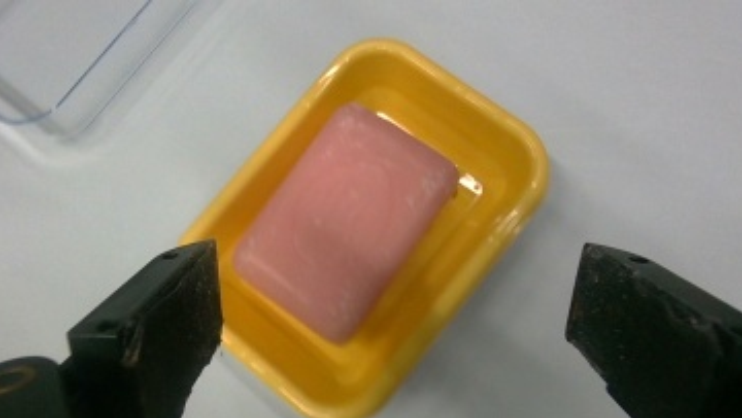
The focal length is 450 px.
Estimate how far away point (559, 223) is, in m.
0.189
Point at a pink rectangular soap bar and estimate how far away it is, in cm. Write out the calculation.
Location: (347, 219)
Endpoints: (281, 306), (409, 134)
Apparent size = √((409 − 281)² + (306 − 134)²) = 214 px
True size ≈ 7.5 cm
Depth = focal length × true size ÷ apparent size = 450 × 7.5 ÷ 214 = 15.8 cm
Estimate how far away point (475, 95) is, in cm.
16.2
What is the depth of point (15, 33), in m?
0.224
